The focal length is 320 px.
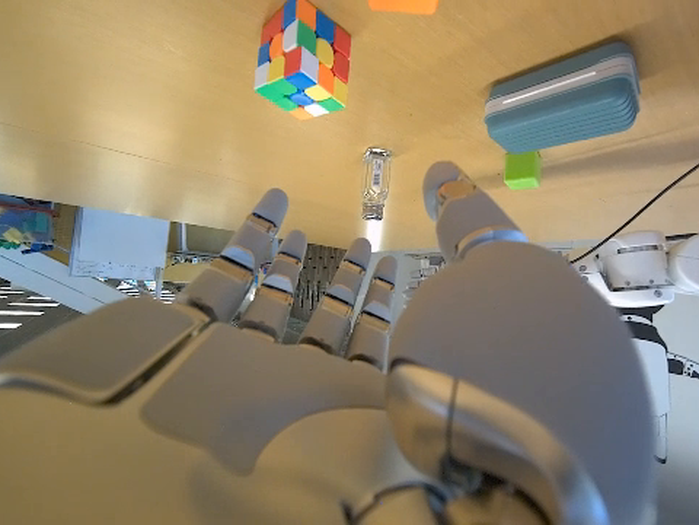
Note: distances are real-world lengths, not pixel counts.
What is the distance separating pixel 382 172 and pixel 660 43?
1.060ft

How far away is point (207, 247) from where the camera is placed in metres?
4.90

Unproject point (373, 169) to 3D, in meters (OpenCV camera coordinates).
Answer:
(0.038, -0.132, 0.501)

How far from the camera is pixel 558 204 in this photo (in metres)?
0.69

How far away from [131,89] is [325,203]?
19.46 inches

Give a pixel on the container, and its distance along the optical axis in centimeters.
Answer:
[561, 94], 27.9 centimeters

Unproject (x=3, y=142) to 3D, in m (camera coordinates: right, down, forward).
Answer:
(-0.630, -0.202, 0.631)

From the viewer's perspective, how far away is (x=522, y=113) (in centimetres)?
30.2

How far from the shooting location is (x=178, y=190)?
0.86 m

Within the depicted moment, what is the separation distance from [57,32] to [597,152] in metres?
0.65

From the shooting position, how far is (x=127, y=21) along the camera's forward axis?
30.5 centimetres

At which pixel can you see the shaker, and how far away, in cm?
[374,181], 50.0 cm

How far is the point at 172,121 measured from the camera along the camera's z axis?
1.591 ft

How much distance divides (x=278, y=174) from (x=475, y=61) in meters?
0.45

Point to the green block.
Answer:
[524, 169]

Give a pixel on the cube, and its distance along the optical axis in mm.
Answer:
(302, 60), 248 mm

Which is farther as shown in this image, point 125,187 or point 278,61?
point 125,187

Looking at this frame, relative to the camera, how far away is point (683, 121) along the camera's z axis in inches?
14.19

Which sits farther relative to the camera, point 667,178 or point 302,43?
point 667,178

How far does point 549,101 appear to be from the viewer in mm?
285

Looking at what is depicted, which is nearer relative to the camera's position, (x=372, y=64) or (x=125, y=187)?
(x=372, y=64)
